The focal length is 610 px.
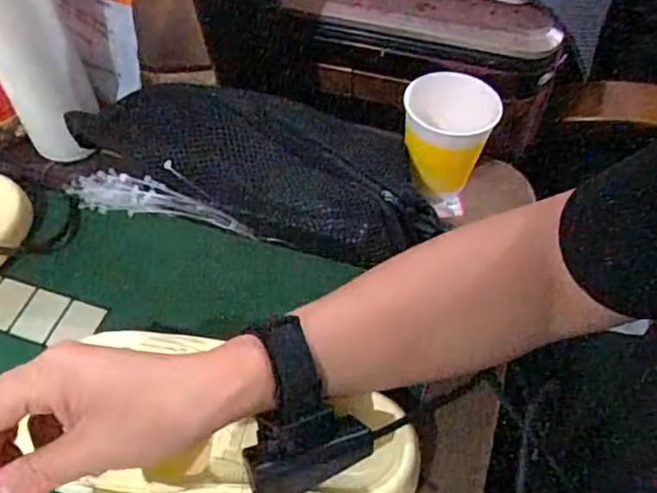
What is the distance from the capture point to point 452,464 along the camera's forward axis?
15.36 inches

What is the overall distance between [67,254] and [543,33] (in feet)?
1.308

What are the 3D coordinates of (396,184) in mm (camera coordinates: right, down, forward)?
(49, -45, 447)

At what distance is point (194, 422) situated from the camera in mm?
304

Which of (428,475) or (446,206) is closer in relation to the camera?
(428,475)

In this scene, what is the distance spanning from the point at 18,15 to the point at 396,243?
1.019 ft

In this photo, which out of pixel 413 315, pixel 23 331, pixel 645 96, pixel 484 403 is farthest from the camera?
pixel 645 96

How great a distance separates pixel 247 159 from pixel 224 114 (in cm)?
3.7

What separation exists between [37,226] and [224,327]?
18.5cm

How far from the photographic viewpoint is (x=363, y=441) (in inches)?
13.50

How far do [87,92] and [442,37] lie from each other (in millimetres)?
293

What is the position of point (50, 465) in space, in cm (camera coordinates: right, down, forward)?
(-12.8, 10.1, 28.3)

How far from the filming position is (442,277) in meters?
0.371

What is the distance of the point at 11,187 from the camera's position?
19.63 inches

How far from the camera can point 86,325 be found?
17.57 inches

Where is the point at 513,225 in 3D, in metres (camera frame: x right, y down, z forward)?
(0.118, -0.013, 0.392)

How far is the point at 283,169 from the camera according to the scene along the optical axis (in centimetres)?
44.1

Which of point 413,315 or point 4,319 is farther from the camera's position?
point 4,319

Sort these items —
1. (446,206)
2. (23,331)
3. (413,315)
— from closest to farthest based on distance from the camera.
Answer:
(413,315) < (23,331) < (446,206)

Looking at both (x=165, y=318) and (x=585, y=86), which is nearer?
(x=165, y=318)

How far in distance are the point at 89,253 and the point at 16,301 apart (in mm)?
65

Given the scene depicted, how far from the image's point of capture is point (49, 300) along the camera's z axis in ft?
1.506

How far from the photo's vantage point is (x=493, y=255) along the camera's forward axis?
0.378 m
